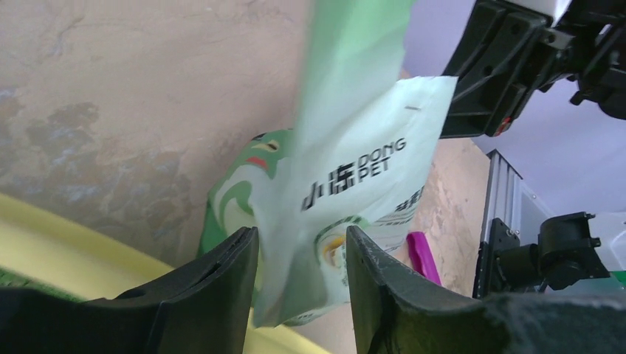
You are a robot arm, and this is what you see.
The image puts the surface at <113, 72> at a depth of 32 centimetres.
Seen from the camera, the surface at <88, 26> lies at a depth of 32 centimetres.
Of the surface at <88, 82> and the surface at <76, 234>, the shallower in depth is the surface at <76, 234>.
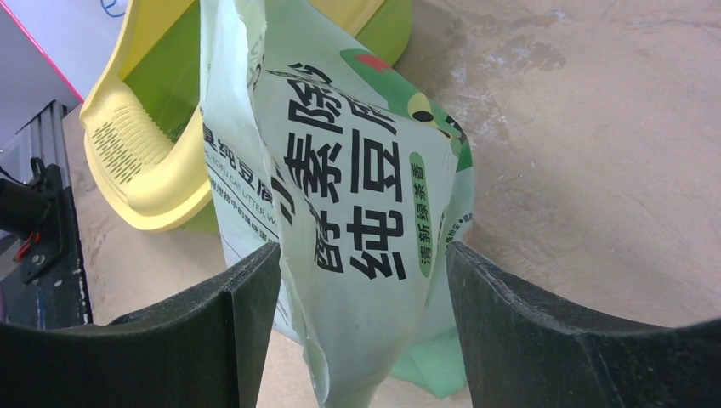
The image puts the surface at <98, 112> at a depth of 40 centimetres.
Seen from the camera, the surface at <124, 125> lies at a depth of 37 centimetres.
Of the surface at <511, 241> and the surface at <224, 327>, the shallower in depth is the surface at <224, 327>.
